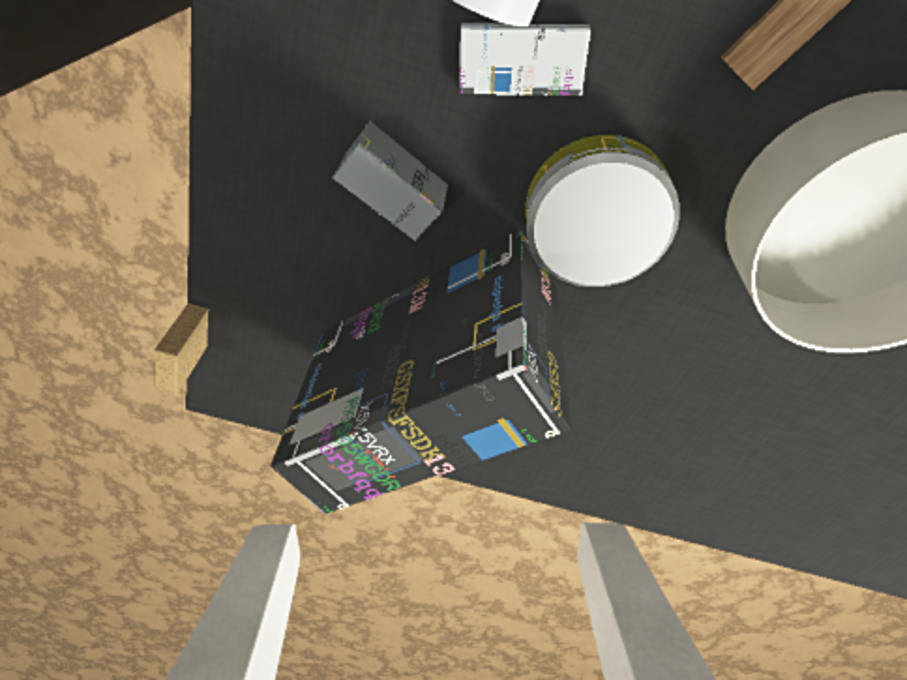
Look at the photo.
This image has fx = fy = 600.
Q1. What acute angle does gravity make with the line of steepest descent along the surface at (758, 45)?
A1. roughly 89°

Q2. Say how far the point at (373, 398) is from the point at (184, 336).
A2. roughly 17.1 cm

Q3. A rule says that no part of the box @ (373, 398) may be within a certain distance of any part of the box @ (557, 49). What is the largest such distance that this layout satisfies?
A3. roughly 8.6 cm

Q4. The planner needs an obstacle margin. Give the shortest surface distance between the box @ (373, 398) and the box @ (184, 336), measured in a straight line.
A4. roughly 8.8 cm

